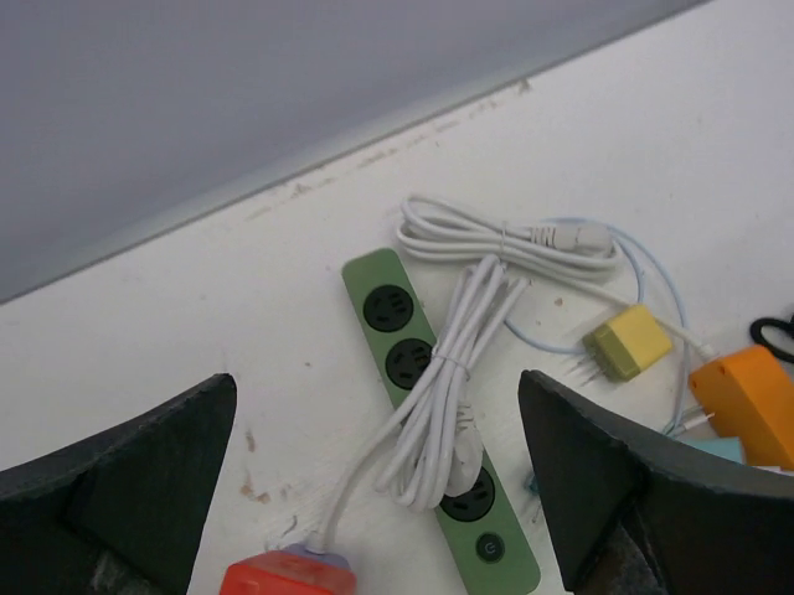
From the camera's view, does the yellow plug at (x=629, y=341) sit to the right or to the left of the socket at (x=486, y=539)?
right

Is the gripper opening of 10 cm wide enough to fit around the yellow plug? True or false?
true

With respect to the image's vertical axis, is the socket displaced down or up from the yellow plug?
down

